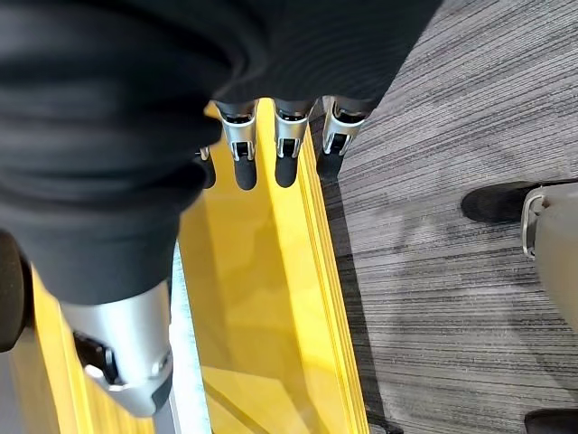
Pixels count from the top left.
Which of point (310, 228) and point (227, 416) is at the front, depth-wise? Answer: point (310, 228)
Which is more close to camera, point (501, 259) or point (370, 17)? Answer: point (370, 17)
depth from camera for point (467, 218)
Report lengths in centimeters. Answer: 50.7
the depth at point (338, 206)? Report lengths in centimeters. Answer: 63.5
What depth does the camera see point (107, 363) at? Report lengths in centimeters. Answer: 7.2
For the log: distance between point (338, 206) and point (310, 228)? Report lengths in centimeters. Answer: 21.3
